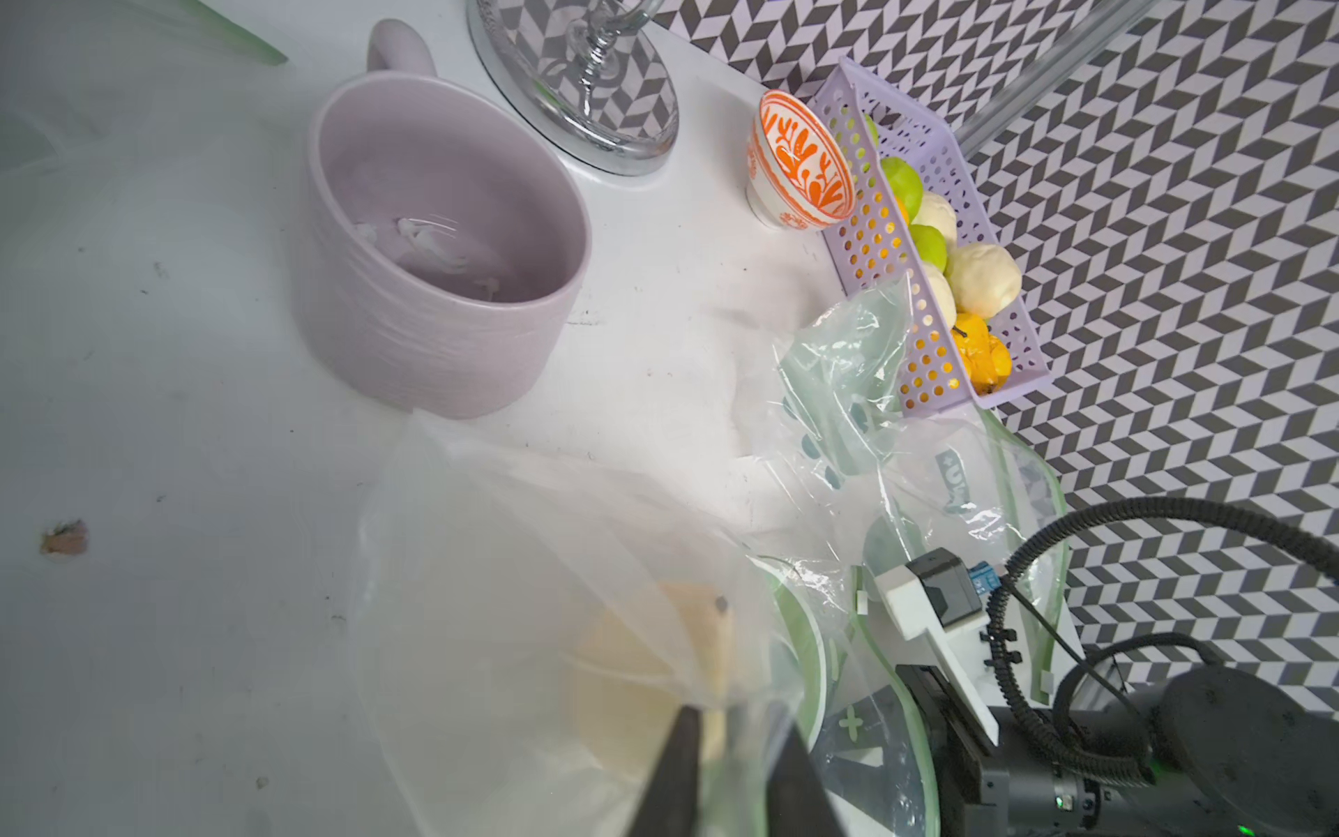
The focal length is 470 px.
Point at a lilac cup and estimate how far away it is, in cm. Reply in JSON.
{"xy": [443, 231], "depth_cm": 22.3}
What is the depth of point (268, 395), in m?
0.186
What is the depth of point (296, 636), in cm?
17.2
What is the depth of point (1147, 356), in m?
0.590
